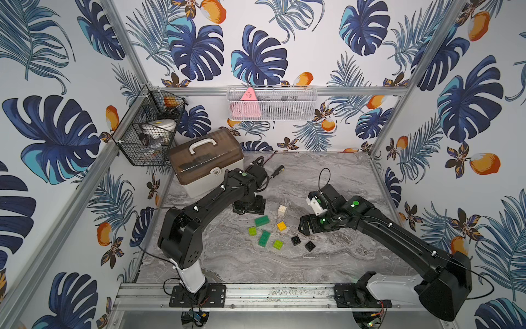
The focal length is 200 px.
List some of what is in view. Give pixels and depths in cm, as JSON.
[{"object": "black wire basket", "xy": [145, 132], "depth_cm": 82.0}, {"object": "white round object in basket", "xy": [157, 128], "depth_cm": 80.7}, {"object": "black yellow screwdriver", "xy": [281, 168], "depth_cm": 113.0}, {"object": "pink triangle card", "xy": [248, 107], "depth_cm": 88.8}]
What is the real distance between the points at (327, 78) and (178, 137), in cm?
84.7
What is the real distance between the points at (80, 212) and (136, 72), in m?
0.613
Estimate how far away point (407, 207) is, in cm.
97.2
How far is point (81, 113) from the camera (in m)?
0.613
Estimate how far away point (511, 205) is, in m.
0.549
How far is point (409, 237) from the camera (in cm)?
46.6
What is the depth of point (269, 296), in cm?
77.1
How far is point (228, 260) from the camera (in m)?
0.848
